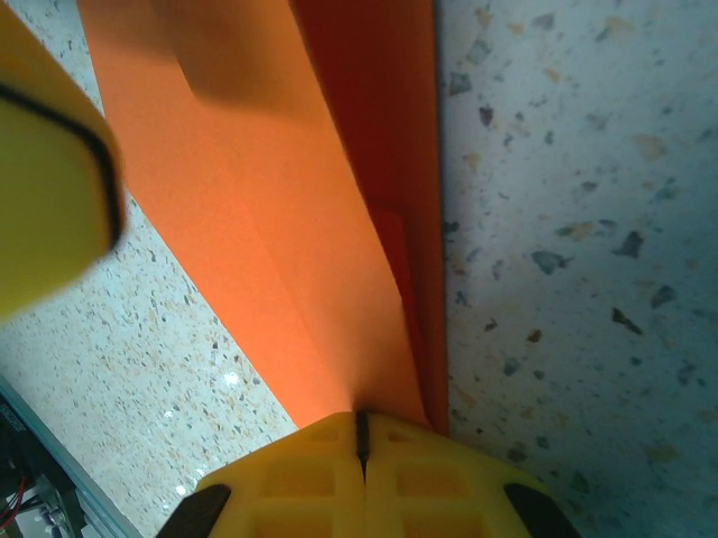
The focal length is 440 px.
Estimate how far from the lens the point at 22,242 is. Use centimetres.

3.9 cm

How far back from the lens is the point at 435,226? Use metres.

0.066 m

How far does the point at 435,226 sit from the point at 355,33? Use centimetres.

3.0 cm

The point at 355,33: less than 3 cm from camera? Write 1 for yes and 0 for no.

0

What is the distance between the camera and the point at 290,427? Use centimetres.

11.3 cm

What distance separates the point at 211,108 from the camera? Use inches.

3.4 in

